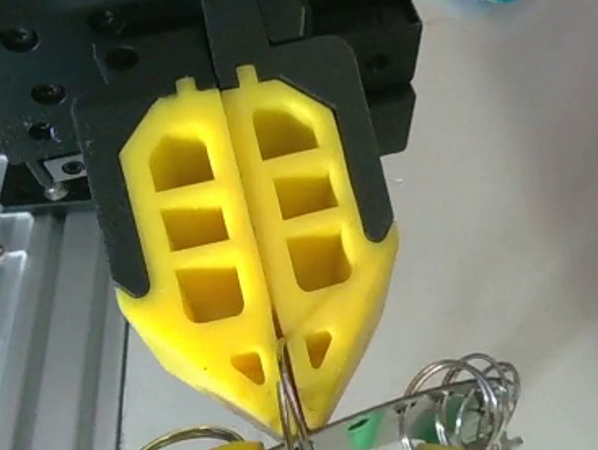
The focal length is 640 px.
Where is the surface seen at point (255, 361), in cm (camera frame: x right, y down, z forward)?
(-0.8, 2.4, 11.1)

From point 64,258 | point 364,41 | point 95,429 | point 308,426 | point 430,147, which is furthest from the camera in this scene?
point 430,147

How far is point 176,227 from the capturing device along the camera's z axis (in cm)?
11.5

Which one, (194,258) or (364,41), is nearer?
(194,258)

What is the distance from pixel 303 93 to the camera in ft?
0.394

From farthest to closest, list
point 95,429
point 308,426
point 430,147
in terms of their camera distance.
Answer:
point 430,147 → point 95,429 → point 308,426

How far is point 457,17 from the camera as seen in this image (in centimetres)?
51.3

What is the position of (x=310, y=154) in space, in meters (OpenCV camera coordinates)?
(0.002, -0.013, 0.116)

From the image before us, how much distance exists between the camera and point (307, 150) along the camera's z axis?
117mm

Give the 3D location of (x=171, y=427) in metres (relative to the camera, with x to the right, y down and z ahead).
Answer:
(-0.062, 0.099, 0.313)

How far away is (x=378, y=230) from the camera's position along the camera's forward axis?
4.50 inches

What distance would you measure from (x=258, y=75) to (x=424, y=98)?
355 millimetres

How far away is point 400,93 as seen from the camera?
0.547 feet

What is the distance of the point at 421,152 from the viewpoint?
16.62 inches

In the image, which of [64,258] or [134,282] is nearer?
[134,282]

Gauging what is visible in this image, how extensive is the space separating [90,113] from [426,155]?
327mm

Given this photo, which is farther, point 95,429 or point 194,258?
point 95,429

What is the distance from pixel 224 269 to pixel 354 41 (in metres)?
0.069

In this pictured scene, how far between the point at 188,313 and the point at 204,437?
0.716ft

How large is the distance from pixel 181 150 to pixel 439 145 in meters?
0.330

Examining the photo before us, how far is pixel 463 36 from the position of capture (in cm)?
49.8

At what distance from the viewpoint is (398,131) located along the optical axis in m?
0.174

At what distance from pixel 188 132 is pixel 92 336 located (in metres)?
0.258
